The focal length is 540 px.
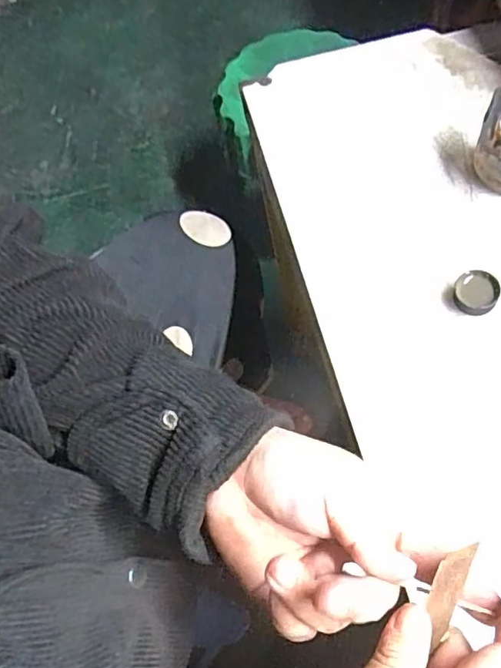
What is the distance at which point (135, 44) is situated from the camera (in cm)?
158.9

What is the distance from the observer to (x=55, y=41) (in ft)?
5.255

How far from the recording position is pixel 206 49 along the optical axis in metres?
1.562

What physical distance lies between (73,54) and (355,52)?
1232 millimetres

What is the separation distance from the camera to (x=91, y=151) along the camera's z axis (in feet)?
4.549

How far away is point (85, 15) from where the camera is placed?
65.15 inches

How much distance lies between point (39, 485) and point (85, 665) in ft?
0.279

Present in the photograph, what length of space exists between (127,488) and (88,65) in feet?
4.872

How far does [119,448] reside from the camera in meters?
0.275

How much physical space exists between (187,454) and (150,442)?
0.081 ft

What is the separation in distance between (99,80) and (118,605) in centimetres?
142.9

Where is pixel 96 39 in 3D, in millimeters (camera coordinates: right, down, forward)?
(-357, -692, 1606)

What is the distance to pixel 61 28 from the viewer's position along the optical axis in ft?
5.362

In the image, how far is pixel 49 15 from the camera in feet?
5.419

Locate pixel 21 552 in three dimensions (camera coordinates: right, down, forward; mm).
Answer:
(-92, 92, 225)

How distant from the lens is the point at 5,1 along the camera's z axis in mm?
1644

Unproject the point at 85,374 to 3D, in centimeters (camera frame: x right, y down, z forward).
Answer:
(-7.9, 2.5, 28.5)

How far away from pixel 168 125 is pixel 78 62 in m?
0.341
